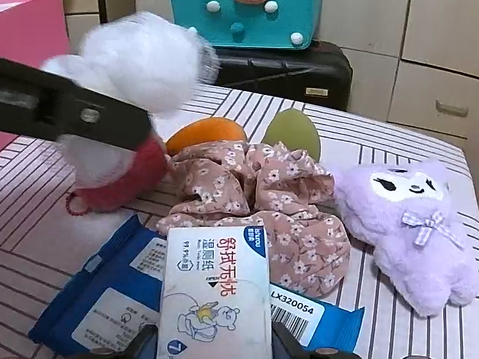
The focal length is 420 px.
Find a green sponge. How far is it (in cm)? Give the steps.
Pixel: (293, 132)
Edge pixels: (270, 122), (320, 140)
Span in the image = sqrt((320 - 270)**2 + (140 - 122)**2) = 53 px
Physical span ~ 3.3 cm
Distance from the camera = focal length * physical span / span in the image = 420 * 3.3 / 53 = 26.2 cm
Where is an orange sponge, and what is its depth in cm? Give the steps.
Pixel: (203, 132)
Edge pixels: (167, 141), (241, 127)
Span in the image = sqrt((241 - 167)**2 + (141 - 127)**2) = 75 px
Physical span ~ 4.6 cm
Distance from the camera = focal length * physical span / span in the image = 420 * 4.6 / 75 = 25.8 cm
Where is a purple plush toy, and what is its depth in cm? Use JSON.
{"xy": [413, 228], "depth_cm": 18.9}
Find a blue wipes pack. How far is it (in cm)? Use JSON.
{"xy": [101, 294], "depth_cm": 18.2}
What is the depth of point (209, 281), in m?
0.152
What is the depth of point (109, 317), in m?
0.173
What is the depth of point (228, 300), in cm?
14.6
